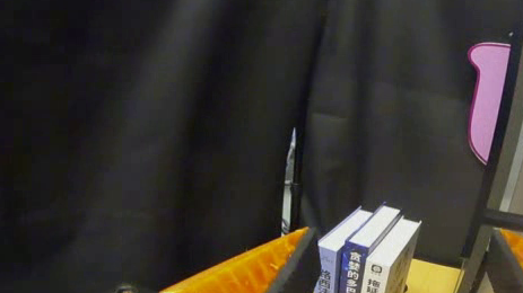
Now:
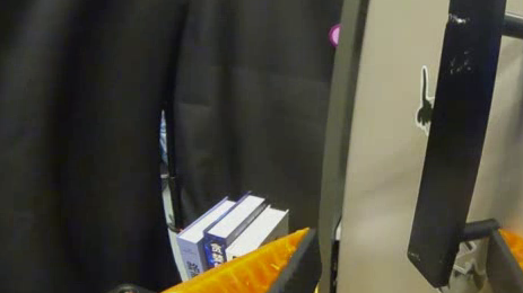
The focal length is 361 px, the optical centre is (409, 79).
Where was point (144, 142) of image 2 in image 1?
[273, 149]
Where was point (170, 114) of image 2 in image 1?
[301, 124]
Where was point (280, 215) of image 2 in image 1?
[414, 227]
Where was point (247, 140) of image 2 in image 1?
[376, 152]
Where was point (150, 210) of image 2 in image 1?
[268, 215]
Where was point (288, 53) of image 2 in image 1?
[426, 69]
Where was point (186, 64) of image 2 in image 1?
[322, 76]
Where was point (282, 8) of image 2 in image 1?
[421, 25]
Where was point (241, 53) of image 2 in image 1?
[377, 67]
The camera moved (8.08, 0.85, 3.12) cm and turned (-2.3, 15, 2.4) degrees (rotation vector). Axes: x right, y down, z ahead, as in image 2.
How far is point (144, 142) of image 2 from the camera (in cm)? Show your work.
In image 1: (273, 149)
Lens distortion: too large to triangulate
Depth by eye ≈ 52.8 cm
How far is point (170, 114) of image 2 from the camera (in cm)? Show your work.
In image 1: (301, 124)
Lens distortion: too large to triangulate
Depth by eye ≈ 61.6 cm
